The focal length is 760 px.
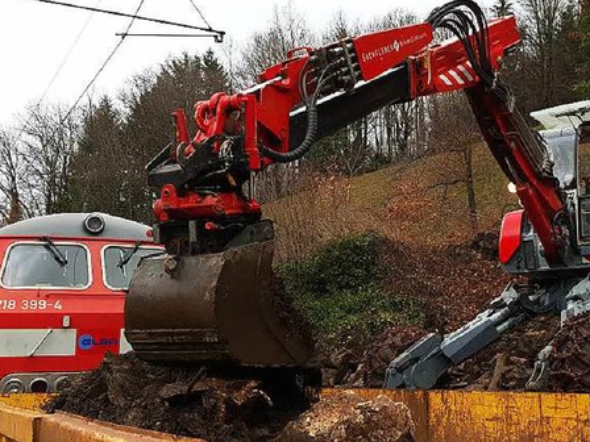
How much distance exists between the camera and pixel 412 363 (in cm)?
730

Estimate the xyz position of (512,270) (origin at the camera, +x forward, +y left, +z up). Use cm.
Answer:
(789, -223, -51)

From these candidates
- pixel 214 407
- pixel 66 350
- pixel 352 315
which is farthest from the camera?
pixel 352 315

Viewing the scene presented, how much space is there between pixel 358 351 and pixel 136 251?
8.22 metres

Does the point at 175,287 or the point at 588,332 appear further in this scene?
the point at 588,332

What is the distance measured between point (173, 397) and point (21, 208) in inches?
1628

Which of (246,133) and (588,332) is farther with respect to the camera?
(588,332)

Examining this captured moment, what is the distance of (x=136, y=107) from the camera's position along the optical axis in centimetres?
3531

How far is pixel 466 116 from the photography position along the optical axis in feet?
85.0

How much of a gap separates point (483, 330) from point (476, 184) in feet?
60.1

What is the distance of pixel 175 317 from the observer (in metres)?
3.84

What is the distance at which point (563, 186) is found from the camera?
795 cm

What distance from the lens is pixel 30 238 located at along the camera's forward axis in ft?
22.9

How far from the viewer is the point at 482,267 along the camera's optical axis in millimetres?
19553

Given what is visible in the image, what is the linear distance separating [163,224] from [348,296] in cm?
1391

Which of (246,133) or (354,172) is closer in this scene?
(246,133)

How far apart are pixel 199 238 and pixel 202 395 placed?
0.89m

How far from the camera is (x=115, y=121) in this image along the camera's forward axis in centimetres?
3672

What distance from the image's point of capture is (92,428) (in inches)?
103

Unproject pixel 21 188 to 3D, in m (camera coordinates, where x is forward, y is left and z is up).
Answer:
(43.02, 15.84, 1.88)

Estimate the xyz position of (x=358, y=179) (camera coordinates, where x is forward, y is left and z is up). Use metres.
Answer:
(32.60, -2.72, 1.77)

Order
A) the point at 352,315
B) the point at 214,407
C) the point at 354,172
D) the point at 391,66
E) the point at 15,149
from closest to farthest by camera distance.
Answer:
the point at 214,407 < the point at 391,66 < the point at 352,315 < the point at 354,172 < the point at 15,149

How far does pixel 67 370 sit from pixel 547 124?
18.5 ft
